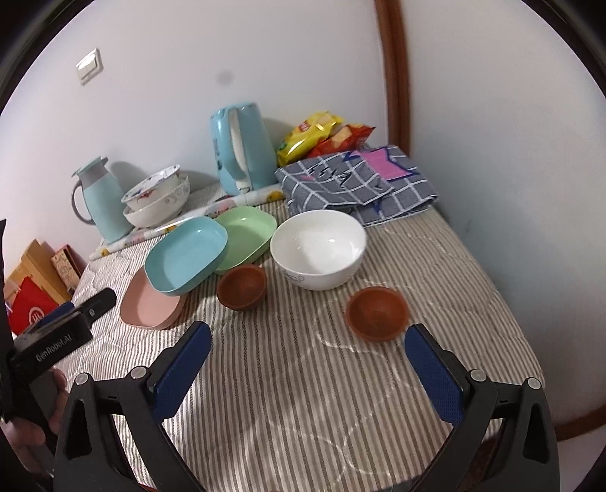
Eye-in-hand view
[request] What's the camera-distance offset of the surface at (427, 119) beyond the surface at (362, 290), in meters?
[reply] 0.190 metres
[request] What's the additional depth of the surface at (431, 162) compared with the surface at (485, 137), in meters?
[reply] 0.216 metres
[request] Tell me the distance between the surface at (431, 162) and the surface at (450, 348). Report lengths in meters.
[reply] 0.491 metres
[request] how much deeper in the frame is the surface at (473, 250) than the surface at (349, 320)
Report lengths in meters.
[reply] 0.207 metres
